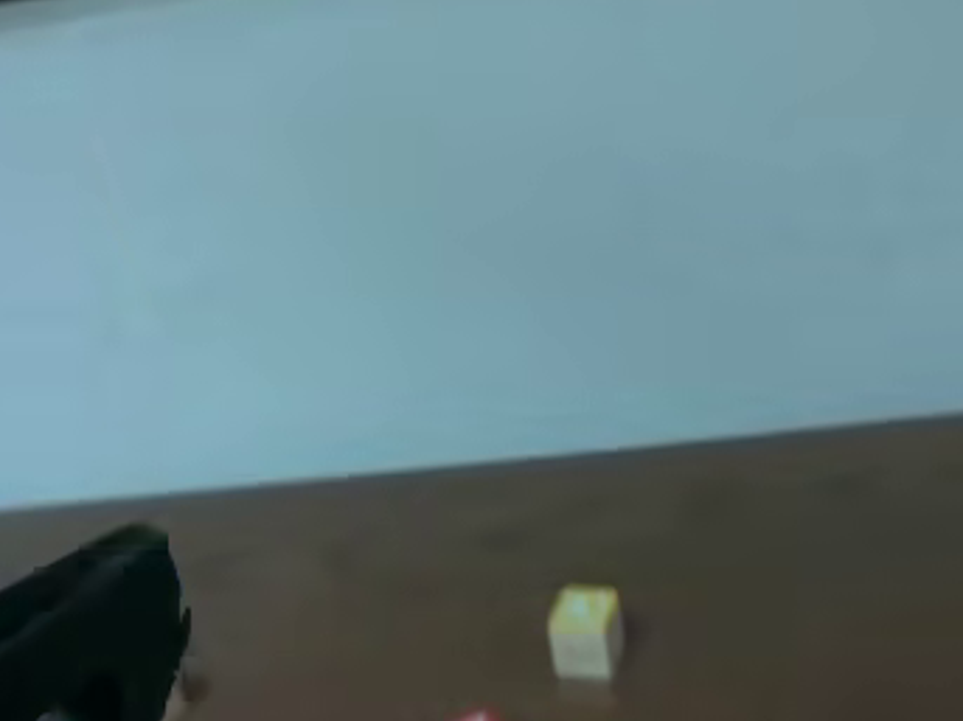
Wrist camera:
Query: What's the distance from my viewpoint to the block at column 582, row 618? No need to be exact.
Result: approximately 451 millimetres
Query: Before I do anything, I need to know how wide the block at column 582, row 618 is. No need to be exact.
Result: approximately 35 millimetres
